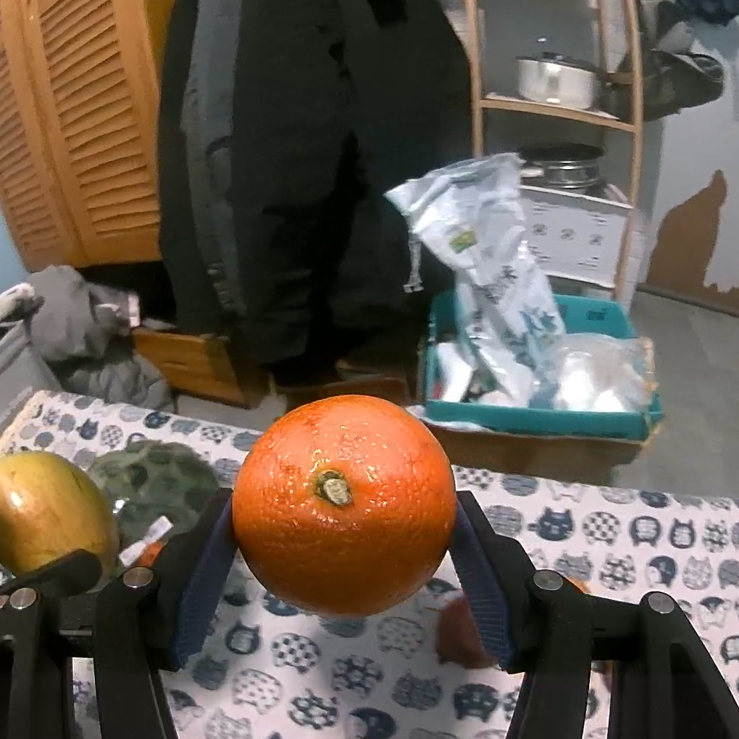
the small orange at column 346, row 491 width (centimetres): 5.6
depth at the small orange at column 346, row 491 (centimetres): 8.9
